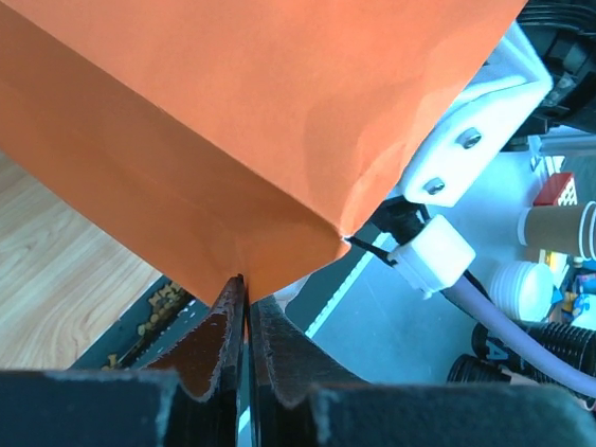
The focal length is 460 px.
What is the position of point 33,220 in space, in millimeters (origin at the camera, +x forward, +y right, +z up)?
(273, -168, 2)

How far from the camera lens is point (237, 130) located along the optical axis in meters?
0.100

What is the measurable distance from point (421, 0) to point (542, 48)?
0.091 m

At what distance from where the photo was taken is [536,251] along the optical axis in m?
0.800

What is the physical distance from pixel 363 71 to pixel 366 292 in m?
0.433

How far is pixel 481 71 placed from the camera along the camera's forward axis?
0.127 m

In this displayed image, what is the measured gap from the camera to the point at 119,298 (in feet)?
1.041

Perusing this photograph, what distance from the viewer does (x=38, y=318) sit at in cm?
27.9

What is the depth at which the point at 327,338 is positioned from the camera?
18.71 inches

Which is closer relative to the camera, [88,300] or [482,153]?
[482,153]

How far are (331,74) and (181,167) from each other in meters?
0.043

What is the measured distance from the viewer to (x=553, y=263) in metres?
0.835

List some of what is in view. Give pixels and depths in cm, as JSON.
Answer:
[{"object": "orange bag", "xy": [217, 100], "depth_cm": 10.0}]

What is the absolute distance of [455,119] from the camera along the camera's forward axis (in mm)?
119

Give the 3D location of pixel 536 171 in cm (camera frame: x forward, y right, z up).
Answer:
(81.6, 39.9, 8.8)

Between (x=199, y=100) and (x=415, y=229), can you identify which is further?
(x=415, y=229)

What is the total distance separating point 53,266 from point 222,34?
243mm

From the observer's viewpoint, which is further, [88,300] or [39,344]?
[88,300]
